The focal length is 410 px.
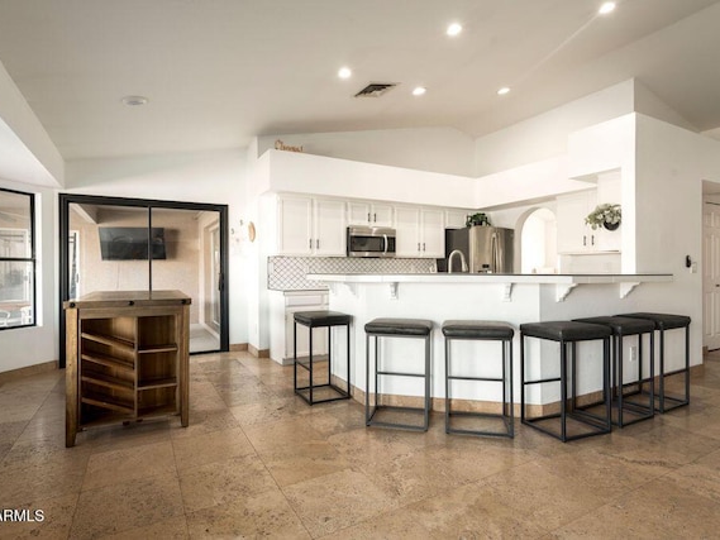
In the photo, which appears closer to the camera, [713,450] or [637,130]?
[713,450]

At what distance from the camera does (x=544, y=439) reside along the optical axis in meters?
2.82

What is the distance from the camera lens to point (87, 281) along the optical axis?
5076mm

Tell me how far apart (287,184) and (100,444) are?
3213 mm

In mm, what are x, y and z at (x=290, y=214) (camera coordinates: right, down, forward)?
(-863, -688, 5116)

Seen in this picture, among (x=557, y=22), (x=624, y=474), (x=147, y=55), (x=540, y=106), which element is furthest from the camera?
(x=540, y=106)

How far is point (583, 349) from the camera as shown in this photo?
3415mm

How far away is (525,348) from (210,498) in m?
2.37

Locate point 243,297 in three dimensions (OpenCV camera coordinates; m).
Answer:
(-1.66, 0.40, 5.87)

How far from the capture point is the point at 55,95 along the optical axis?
10.5 ft

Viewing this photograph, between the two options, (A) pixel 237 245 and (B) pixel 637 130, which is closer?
(B) pixel 637 130

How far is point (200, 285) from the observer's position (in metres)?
5.69

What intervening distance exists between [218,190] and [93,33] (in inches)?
130

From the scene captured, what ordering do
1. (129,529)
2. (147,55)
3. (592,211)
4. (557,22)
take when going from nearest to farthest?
(129,529), (147,55), (557,22), (592,211)

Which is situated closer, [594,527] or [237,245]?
[594,527]

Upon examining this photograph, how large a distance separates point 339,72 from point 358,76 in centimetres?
25

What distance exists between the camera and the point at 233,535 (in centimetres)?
181

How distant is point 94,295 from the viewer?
130 inches

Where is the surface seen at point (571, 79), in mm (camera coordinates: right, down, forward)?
(2514, -2274, 4958)

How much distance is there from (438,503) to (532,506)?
1.49ft

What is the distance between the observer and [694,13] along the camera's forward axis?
3735 mm

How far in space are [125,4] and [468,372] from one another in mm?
3276

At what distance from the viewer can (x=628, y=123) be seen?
401 centimetres
